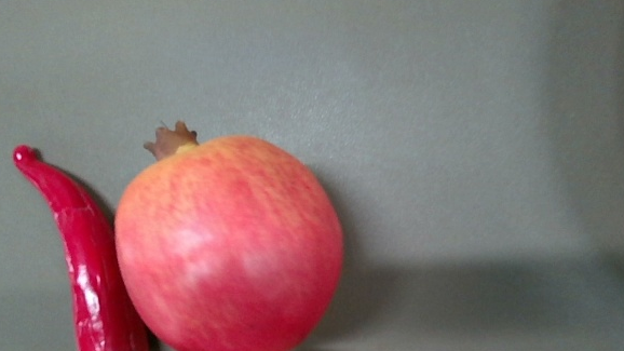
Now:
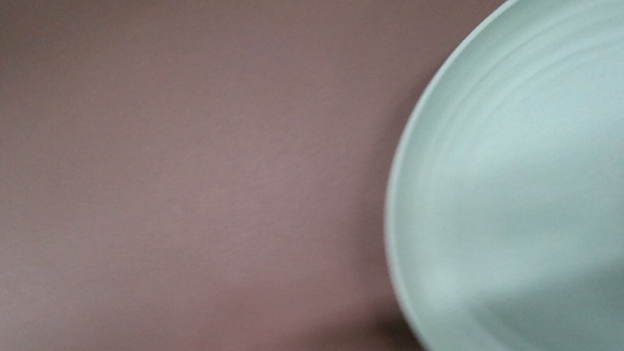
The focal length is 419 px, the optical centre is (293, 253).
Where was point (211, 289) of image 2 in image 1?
[311, 61]
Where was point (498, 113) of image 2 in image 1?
out of view
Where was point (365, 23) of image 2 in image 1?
out of view
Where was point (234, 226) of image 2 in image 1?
out of view
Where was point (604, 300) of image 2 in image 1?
out of view
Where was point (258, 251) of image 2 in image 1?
[405, 9]
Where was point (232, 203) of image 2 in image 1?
out of view
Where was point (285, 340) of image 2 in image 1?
[409, 156]
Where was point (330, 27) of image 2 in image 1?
out of view
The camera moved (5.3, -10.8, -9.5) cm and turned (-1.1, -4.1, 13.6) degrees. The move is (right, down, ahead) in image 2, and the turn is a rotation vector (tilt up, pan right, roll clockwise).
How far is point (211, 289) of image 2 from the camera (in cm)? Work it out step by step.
Same point in image 1: (311, 61)
Lens distortion: small
Corrected for the turn = (311, 61) rotated by (1.1, 4.1, -13.6) degrees = (294, 49)
Shift in y = 49 - 289 = -240 px
Pixels from centre = 49 - 253 = -204 px
Depth = (focal length × move down - pixels from centre × move ahead) / shift = (419 × (-10.8) - (-204) × (-9.5)) / (-240) = (-4525.2 - 1938) / (-240) = -6463.2 / (-240) = 26.9 cm
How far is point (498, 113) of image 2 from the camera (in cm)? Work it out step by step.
Same point in image 1: out of view, so can't triangulate
Depth ≈ 20.5 cm
